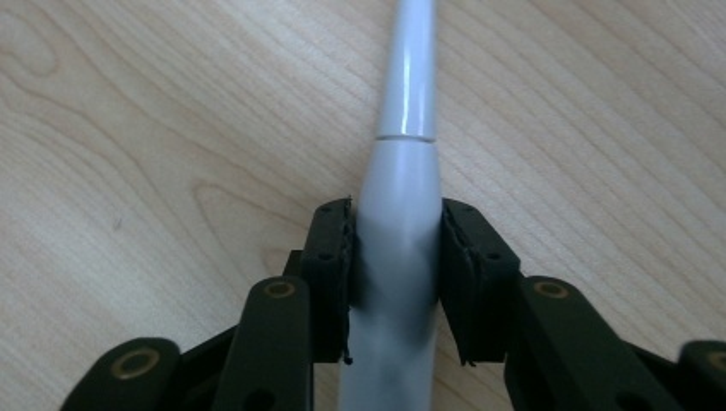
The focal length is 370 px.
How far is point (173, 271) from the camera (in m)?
0.114
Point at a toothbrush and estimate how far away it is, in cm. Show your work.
Position in the image: (386, 379)
Edges: (360, 202), (440, 210)
Apparent size = √((440 − 360)² + (210 − 202)²) = 80 px
Real size ≈ 1.9 cm
Depth = focal length × real size / apparent size = 370 × 1.9 / 80 = 8.8 cm
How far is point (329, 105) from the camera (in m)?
0.111
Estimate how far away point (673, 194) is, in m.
0.111
